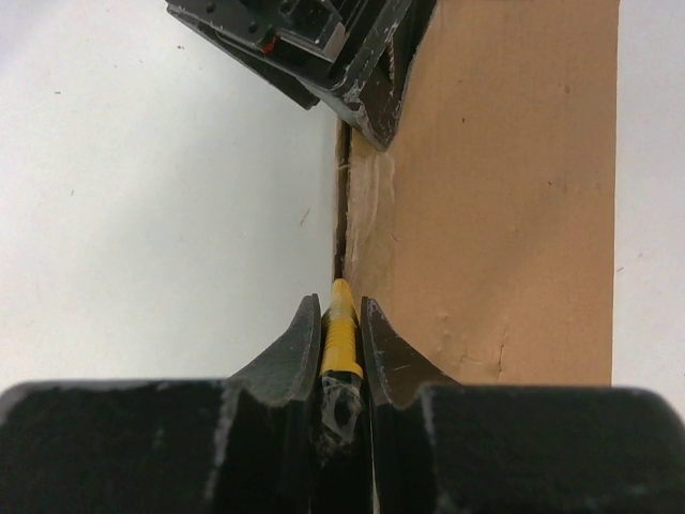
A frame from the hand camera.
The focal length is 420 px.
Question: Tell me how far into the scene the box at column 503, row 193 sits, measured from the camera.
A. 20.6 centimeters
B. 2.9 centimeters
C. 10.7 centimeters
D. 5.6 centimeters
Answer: A.

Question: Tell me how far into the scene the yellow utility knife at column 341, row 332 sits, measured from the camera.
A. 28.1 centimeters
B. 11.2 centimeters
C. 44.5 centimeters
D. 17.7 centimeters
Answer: B.

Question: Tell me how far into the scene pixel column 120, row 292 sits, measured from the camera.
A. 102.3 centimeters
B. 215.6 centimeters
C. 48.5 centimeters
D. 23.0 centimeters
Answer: D.

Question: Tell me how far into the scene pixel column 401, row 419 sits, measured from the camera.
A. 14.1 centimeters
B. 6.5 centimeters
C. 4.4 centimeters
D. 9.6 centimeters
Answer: C.

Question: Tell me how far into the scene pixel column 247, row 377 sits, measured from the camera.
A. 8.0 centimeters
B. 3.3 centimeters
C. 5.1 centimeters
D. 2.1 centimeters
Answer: A.

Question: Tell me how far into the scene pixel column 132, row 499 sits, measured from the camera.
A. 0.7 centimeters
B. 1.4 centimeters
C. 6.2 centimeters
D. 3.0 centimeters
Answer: D.

